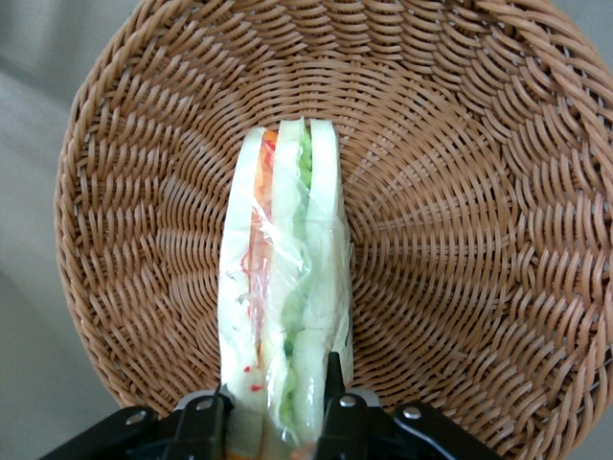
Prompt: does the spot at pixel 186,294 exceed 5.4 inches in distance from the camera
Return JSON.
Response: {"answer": true}

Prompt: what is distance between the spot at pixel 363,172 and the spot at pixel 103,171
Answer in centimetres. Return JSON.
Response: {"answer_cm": 15.1}

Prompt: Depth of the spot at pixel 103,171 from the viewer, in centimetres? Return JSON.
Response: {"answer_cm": 21.6}

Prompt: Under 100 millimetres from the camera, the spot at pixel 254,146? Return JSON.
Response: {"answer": false}

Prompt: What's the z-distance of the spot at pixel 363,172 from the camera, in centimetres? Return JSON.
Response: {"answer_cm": 20.9}

